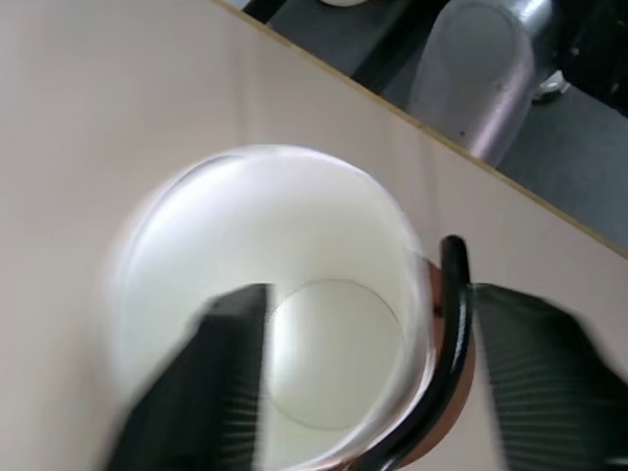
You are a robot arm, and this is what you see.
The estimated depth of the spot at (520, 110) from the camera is 40cm.
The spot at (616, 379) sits 7cm from the camera.
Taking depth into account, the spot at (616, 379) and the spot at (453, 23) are 37cm apart.
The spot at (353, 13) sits 109cm from the camera.
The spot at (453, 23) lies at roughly 39cm from the camera.
